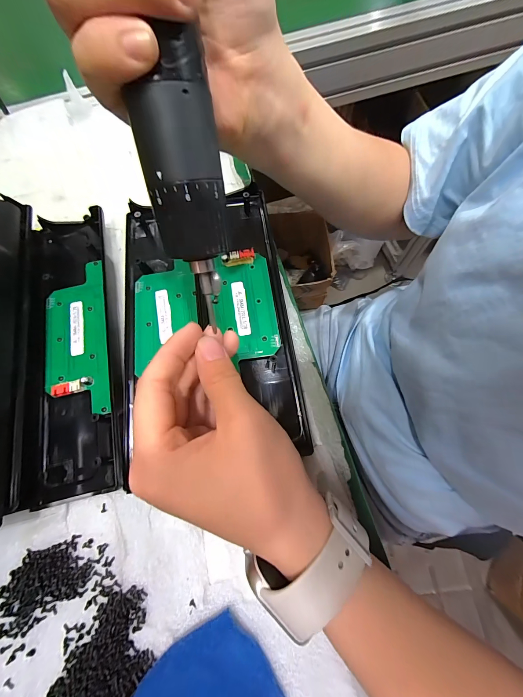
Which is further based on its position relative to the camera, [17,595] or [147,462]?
[17,595]

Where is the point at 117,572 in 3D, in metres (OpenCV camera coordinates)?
(-0.096, 0.150, 0.190)

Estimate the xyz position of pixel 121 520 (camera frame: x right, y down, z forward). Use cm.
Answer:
(-9.8, 12.1, 19.9)

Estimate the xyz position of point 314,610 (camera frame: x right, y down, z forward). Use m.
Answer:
(0.022, 0.106, 0.114)

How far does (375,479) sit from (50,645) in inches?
12.55

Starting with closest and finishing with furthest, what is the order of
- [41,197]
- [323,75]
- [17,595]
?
[17,595] → [41,197] → [323,75]

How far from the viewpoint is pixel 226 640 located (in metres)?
0.17

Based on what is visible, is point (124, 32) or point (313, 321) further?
point (313, 321)

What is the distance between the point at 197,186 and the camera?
0.12 meters

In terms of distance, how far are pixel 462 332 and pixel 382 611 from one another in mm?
174

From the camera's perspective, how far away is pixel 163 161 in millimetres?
113

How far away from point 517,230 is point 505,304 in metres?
0.04

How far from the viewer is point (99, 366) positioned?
0.746ft

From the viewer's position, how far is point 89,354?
0.751 feet

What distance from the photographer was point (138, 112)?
10.6 cm

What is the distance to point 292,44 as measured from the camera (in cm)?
36.7

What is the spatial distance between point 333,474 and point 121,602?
0.16 meters

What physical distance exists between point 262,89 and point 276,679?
31.9 cm

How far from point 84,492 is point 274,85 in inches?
10.63

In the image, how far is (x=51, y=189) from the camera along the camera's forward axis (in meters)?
0.30

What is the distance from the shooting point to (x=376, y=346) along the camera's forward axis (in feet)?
1.13

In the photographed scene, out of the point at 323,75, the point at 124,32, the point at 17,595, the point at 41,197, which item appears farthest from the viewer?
the point at 323,75

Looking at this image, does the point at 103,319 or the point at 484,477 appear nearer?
the point at 484,477
